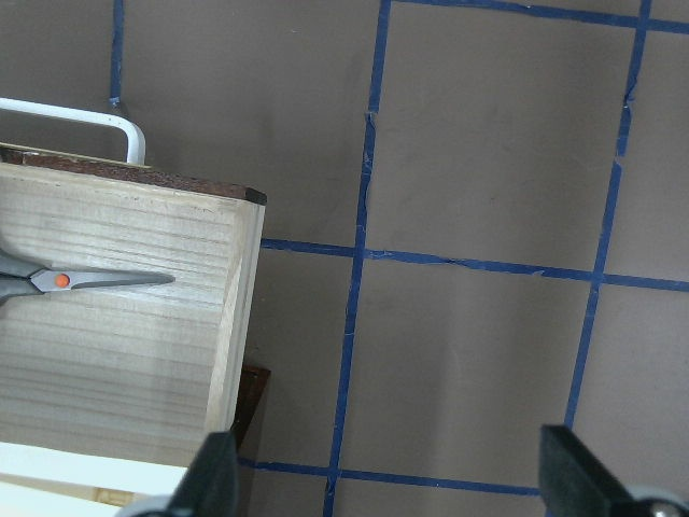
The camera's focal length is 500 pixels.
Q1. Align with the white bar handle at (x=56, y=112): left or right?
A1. left

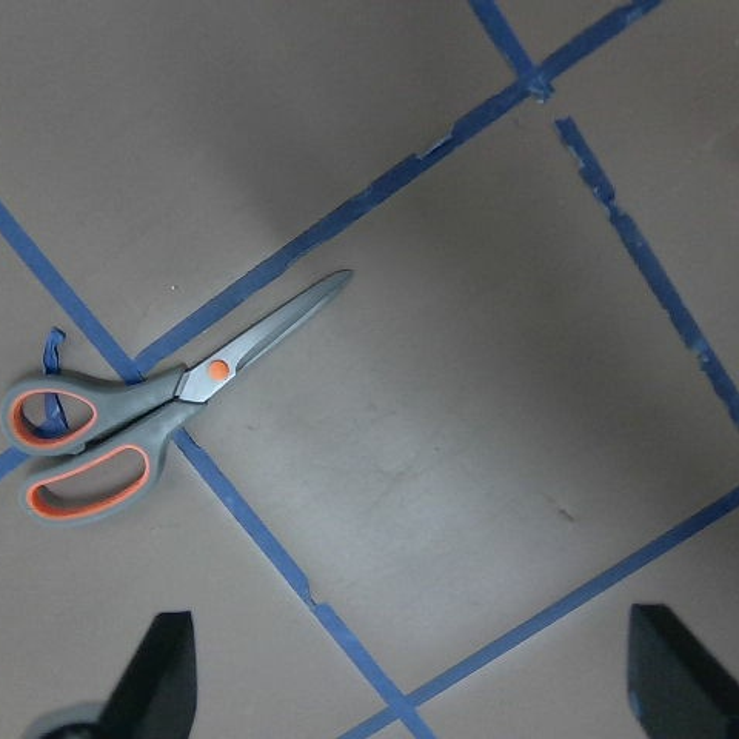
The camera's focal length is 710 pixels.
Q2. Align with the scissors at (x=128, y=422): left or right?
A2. left

